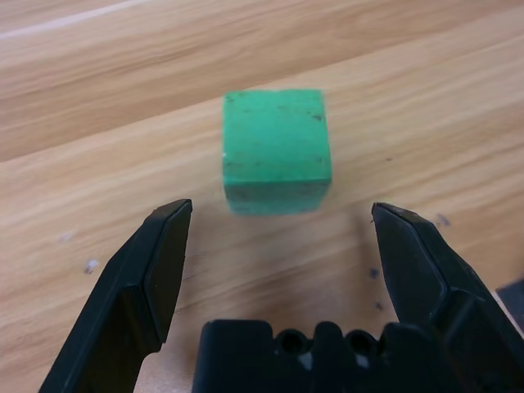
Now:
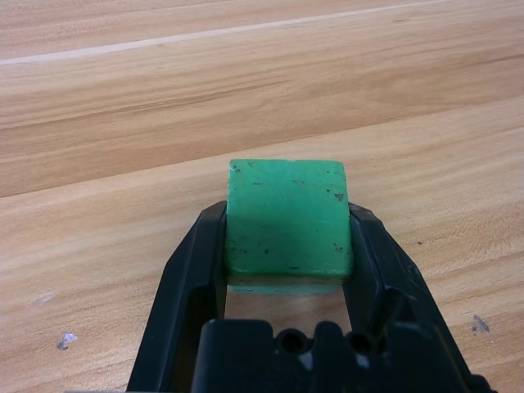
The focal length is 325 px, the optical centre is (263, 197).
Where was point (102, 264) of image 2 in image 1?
[112, 203]
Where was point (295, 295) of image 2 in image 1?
[281, 210]
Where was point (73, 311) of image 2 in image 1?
[93, 243]
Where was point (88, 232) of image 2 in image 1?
[96, 178]
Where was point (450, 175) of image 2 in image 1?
[415, 98]
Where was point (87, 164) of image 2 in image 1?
[86, 121]
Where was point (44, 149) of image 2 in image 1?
[46, 112]
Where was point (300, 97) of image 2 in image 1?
[274, 41]
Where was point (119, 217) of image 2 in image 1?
[122, 163]
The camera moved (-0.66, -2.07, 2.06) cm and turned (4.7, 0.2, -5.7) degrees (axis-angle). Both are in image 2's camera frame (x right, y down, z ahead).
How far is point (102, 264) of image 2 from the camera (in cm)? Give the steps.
Match in image 1: (112, 203)
Lens distortion: small
With the camera's turn undone = (112, 203) rotated by (-4.7, -0.2, 5.7) degrees = (109, 215)
Shift in y = 215 - 264 = -49 px
Pixels from centre = 215 - 197 = 18 px
Depth = (focal length × move down - pixels from centre × move ahead) / shift = (325 × (-2.07) - 18 × 2.06) / (-49) = (-672.75 - 37.08) / (-49) = -709.83 / (-49) = 14.5 cm
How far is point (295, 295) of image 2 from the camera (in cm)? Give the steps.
Match in image 1: (281, 210)
Lens distortion: small
With the camera's turn undone = (281, 210) rotated by (-4.7, -0.2, 5.7) degrees = (277, 238)
Shift in y = 238 - 295 = -57 px
Pixels from centre = 238 - 197 = 41 px
Depth = (focal length × move down - pixels from centre × move ahead) / shift = (325 × (-2.07) - 41 × 2.06) / (-57) = (-672.75 - 84.46) / (-57) = -757.21 / (-57) = 13.3 cm
